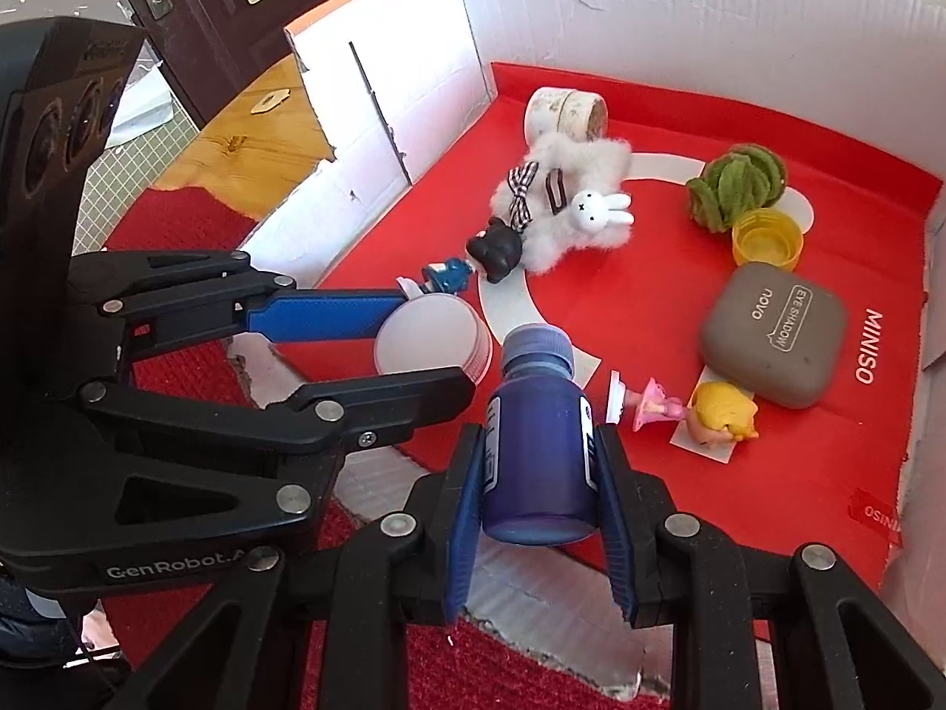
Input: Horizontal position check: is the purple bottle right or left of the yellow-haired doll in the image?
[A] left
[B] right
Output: A
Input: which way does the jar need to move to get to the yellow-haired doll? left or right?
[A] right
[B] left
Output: A
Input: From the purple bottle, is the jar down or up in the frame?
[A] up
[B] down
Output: A
